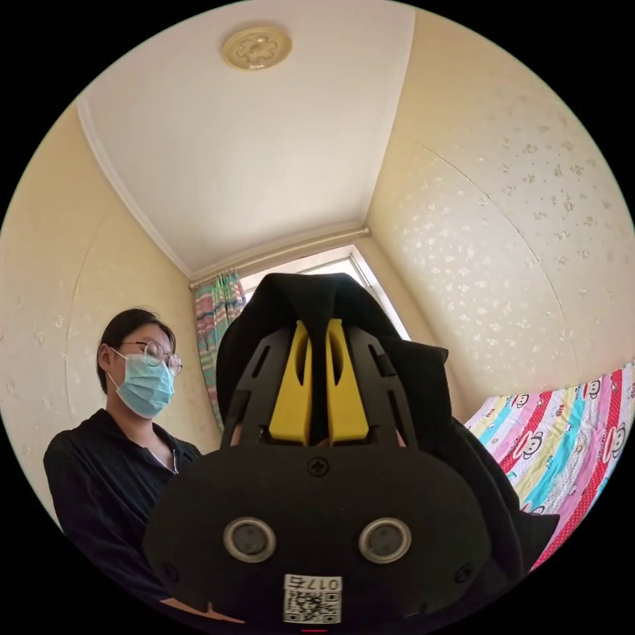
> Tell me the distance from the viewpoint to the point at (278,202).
1.356 m
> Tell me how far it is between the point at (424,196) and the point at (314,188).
0.949 m
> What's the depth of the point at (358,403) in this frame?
0.068 m
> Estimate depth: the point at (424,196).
1.163 m
